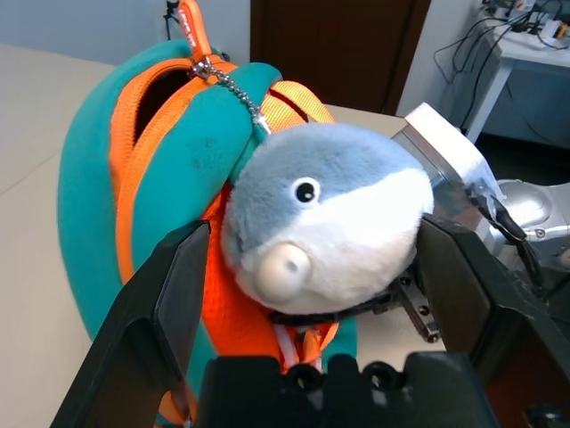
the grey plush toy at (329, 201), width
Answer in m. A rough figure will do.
0.07m
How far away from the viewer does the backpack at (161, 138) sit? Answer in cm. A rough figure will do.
14cm
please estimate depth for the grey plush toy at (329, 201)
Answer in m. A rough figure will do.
0.12m
